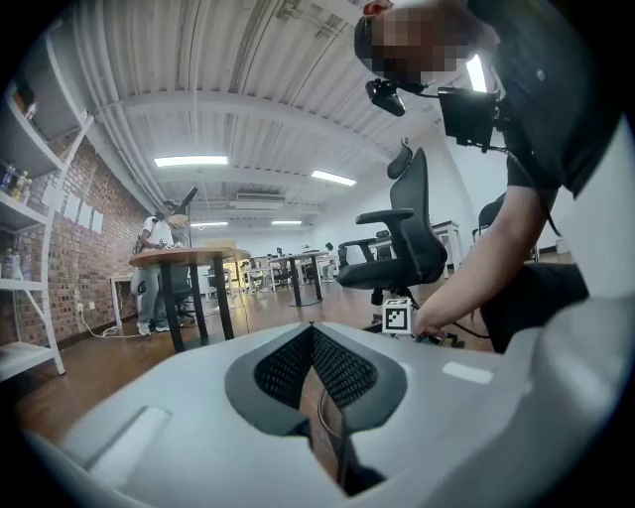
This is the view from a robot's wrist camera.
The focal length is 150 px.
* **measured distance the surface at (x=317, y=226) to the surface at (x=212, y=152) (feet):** 11.3
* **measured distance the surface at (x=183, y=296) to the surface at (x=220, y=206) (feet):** 9.2
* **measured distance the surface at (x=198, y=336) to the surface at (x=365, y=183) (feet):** 13.7
